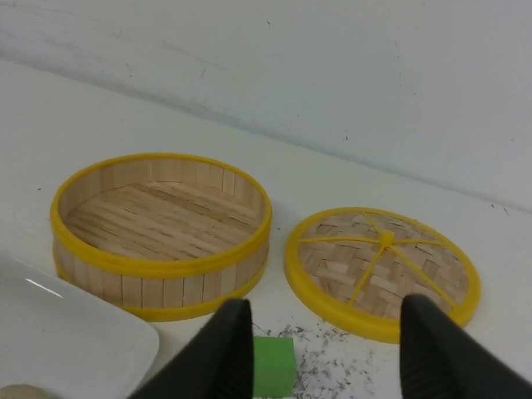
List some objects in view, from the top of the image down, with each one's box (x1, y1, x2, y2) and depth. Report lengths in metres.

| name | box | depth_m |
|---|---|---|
| round bamboo steamer basket | [50, 153, 272, 321] | 0.565 |
| round bamboo steamer basket | [285, 208, 481, 344] | 0.561 |
| green block | [254, 337, 297, 398] | 0.431 |

